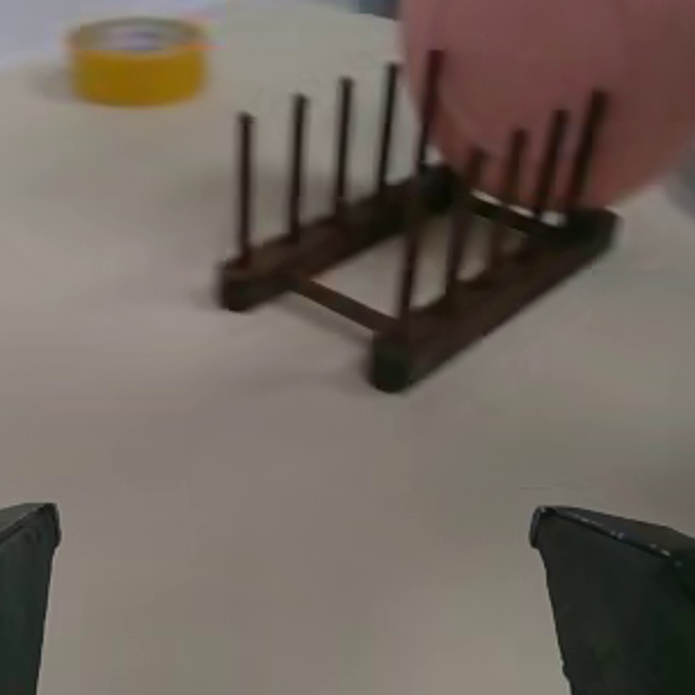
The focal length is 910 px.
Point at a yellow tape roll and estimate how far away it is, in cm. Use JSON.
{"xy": [136, 62], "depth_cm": 64.6}
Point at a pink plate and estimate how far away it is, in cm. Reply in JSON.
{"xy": [570, 42], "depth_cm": 40.7}
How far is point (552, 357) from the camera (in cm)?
40.8
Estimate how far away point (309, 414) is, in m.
0.375
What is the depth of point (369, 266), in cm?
47.1
